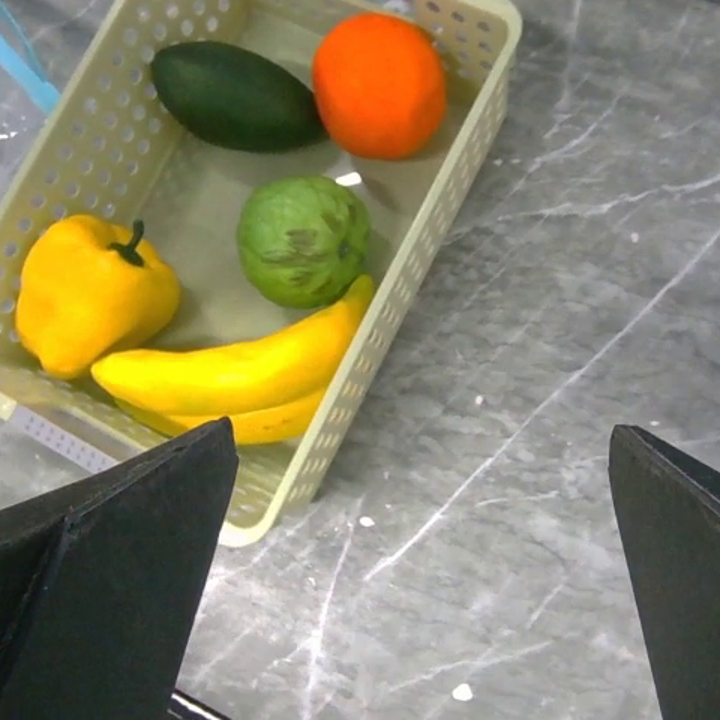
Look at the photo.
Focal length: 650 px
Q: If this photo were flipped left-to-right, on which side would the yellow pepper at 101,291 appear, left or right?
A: right
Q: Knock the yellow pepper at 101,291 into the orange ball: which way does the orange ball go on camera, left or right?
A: right
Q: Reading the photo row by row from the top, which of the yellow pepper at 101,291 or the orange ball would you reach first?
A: the orange ball
